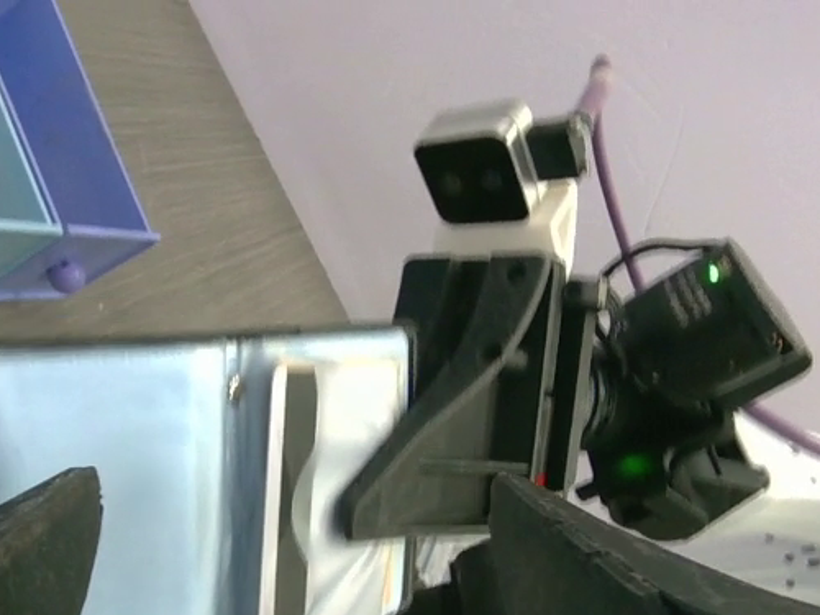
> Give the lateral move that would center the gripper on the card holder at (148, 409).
1.4 inches to the left
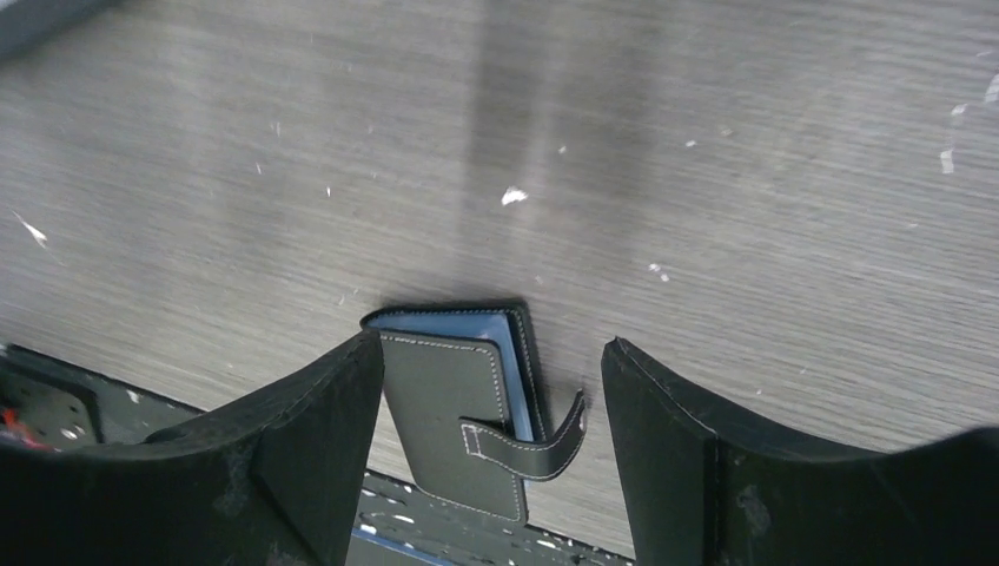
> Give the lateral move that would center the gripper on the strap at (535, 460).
0.7 inches to the right
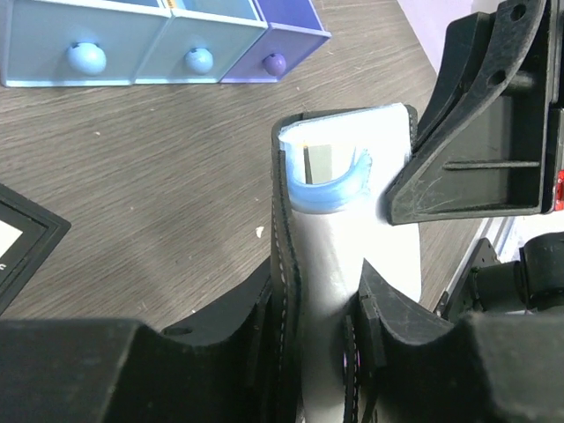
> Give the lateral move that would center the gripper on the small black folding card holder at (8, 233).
5.8 inches to the left
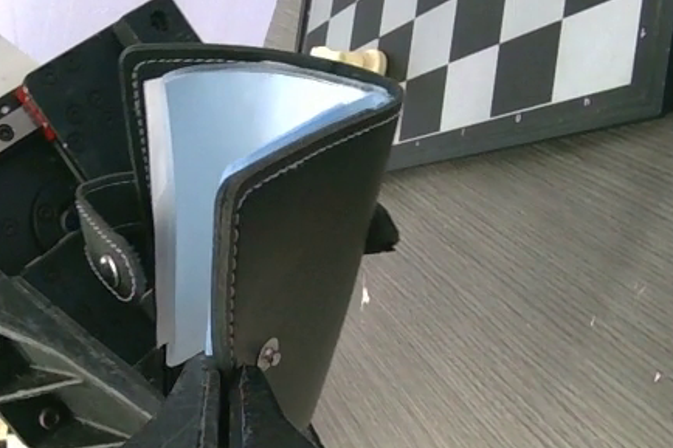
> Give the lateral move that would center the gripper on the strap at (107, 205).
1.5 inches to the left
